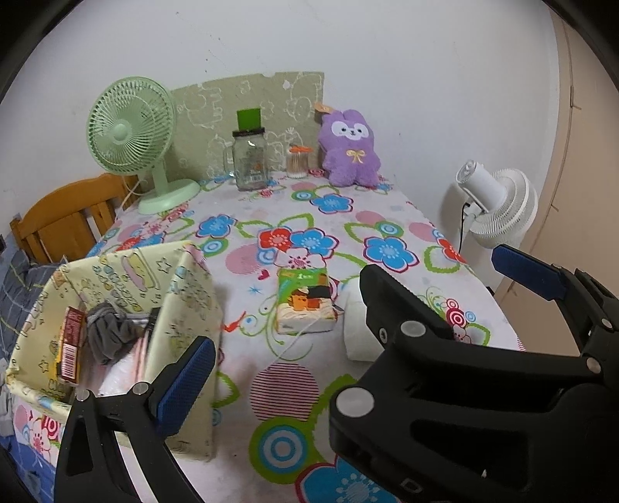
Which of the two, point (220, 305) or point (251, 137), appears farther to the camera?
point (251, 137)

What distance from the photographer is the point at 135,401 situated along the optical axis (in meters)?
0.058

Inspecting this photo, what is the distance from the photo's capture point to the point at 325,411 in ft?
0.549

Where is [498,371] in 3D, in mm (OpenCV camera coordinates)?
(46, 25, 41)

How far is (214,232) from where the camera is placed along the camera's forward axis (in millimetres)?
371

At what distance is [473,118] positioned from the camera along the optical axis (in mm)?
535

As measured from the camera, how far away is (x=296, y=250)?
0.329 metres

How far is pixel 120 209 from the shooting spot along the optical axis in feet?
1.885

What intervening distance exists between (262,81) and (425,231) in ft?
1.718

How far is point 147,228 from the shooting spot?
1.300 feet

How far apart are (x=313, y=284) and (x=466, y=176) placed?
0.602 metres

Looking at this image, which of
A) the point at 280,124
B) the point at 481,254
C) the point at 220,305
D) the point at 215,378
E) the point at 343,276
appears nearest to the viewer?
the point at 215,378

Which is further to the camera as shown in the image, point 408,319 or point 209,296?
point 209,296

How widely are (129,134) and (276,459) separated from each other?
0.528 meters

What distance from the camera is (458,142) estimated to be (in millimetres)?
593

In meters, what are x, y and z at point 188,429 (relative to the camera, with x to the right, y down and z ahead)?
(-0.078, 0.100, 0.110)

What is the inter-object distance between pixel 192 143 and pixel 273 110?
0.237 metres

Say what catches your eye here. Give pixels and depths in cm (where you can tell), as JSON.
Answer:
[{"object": "wooden chair", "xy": [65, 220]}, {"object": "tissue pack", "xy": [306, 306], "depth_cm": 22.0}, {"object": "green desk fan", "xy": [131, 135], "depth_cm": 29.4}, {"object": "white soft roll", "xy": [353, 329], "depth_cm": 20.2}, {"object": "purple plush rabbit", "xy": [349, 149], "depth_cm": 48.2}, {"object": "yellow patterned fabric box", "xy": [194, 293], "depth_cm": 16.2}]
